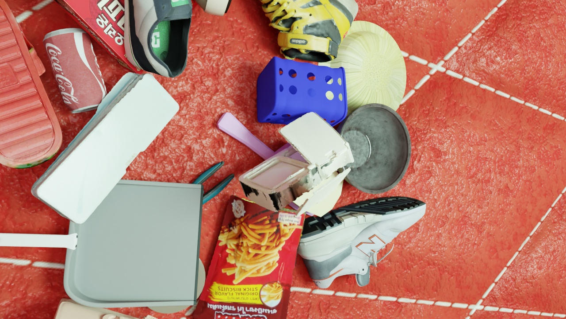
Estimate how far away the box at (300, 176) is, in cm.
52.0
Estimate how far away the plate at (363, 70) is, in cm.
69.8
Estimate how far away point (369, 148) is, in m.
0.65
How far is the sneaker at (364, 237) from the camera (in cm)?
68.3
